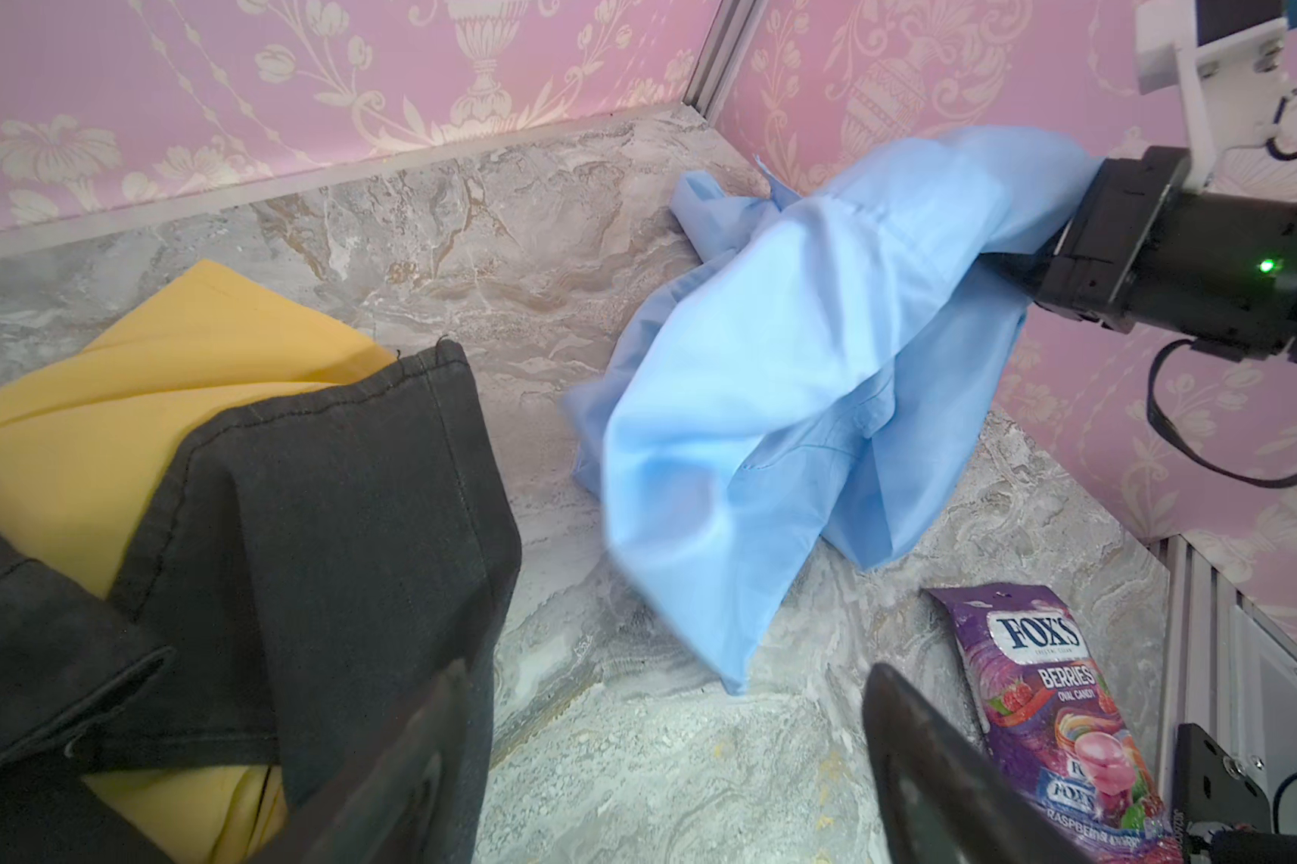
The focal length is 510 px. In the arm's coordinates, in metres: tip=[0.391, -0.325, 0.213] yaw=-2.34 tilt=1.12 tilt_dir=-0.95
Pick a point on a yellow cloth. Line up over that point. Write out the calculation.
Yellow cloth: at (154, 367)
Going straight down, the gripper lands at: (515, 758)
Gap right in the picture ≈ -0.194 m
Gap up in the picture ≈ 0.140 m
Picture right, in the arm's axes = (cos(yaw), sin(yaw)) = (cos(-2.34), sin(-2.34)) = (-0.696, -0.718)
Picture up, in the arm's axes = (-sin(yaw), cos(yaw)) = (0.718, -0.696)
Move = gap right · picture right + gap up · picture up = -0.194 · (-0.696, -0.718) + 0.140 · (0.718, -0.696) = (0.236, 0.042) m
New position = tip + move = (0.391, -0.325) + (0.236, 0.042) = (0.627, -0.283) m
Length of the move = √(0.236² + 0.042²) = 0.240 m
Lined up before the move (within 0.02 m)? 0.240 ≥ 0.02, so no
